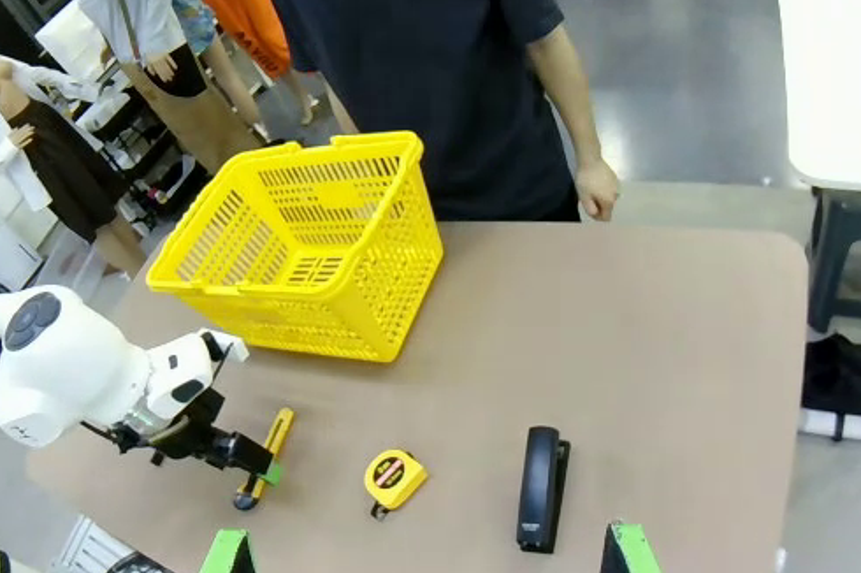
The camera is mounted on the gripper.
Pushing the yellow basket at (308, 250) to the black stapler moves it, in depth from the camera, closer
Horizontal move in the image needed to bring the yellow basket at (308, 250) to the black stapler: right.
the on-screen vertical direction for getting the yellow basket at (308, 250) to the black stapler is down
